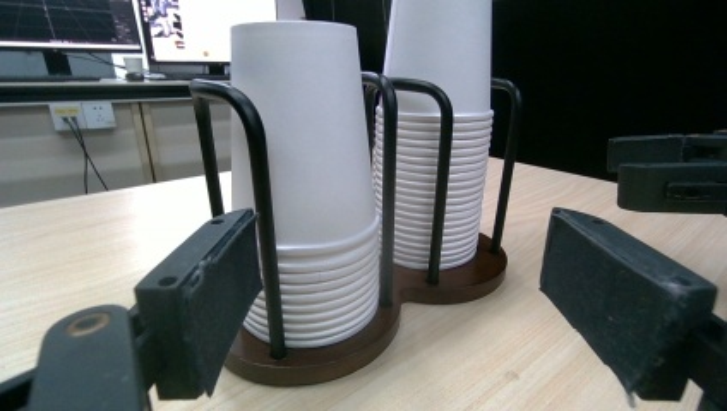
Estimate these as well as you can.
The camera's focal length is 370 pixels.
Prompt: Between point (516, 300) and point (62, 148), which is nearer the lens?
Response: Point (516, 300)

Prompt: Between point (177, 182) and point (508, 309), which is nearer the lens?
Response: Point (508, 309)

Prompt: Between point (612, 312) and point (636, 141), which is nearer the lens?
Response: Point (612, 312)

Prompt: What's the distance to point (343, 131) from the camera position? Answer in centimeters.
Response: Approximately 15.7 cm

Prompt: Give the 3D distance separating point (508, 309) and point (343, 131). Answer in centimeters.
Response: Approximately 14.9 cm

